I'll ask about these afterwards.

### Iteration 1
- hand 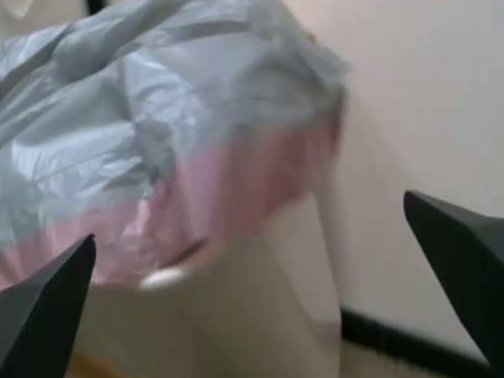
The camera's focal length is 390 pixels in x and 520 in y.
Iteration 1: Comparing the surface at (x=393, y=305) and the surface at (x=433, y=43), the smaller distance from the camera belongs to the surface at (x=433, y=43).
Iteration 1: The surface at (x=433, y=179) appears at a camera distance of 64.5 cm.

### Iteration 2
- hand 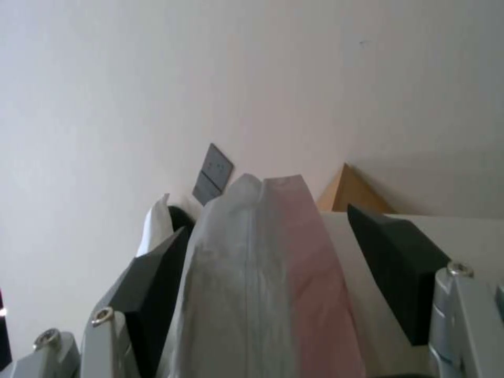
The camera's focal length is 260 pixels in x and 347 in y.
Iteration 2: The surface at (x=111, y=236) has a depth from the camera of 120.8 cm.
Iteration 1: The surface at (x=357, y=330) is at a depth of 78.1 cm.
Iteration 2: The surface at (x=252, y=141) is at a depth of 72.9 cm.
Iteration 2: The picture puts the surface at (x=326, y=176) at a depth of 66.9 cm.
